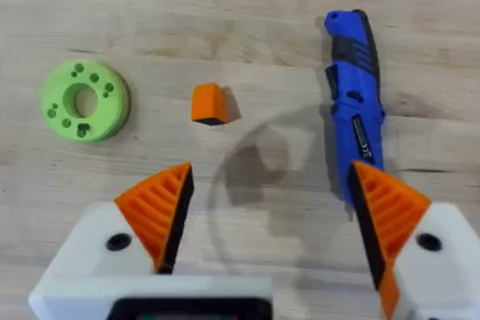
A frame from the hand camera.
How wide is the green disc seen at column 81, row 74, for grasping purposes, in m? approximately 0.090 metres
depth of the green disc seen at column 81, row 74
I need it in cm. approximately 34.7 centimetres
